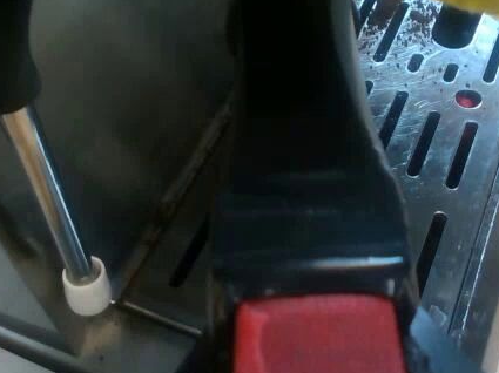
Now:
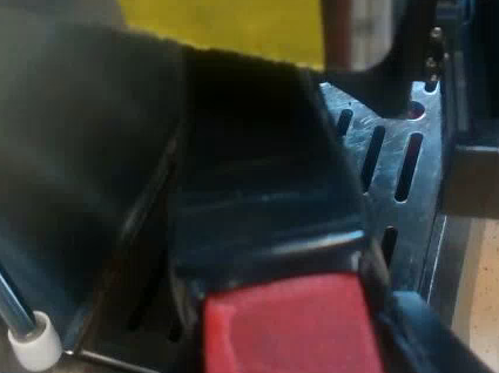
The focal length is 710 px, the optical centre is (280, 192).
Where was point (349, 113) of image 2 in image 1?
[404, 95]
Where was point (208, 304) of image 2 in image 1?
moved
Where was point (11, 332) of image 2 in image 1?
[66, 274]
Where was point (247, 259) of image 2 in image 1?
moved
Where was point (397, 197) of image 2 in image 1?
[448, 184]
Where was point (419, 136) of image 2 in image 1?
[474, 125]
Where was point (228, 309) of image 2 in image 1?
moved
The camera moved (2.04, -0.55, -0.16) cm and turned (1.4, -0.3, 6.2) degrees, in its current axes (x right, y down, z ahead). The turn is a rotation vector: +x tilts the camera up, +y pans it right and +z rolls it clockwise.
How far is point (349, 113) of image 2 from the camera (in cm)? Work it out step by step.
In image 1: (404, 95)
Lens distortion: small
Corrected for the turn = (404, 95) rotated by (-1.4, 0.3, -6.2) degrees = (397, 100)
Shift in x = 397 - 349 = 48 px
Pixels from centre = 397 - 280 = 117 px
Depth = (focal length * move right - pixels from centre * move ahead) / shift = (710 * 2.04 - 117 * (-0.16)) / 48 = (1448.4 - (-18.72)) / 48 = 1467.12 / 48 = 30.6 cm
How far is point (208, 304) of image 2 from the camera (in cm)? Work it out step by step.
In image 1: it moved, so can't triangulate
Depth by eye ~ 9.2 cm
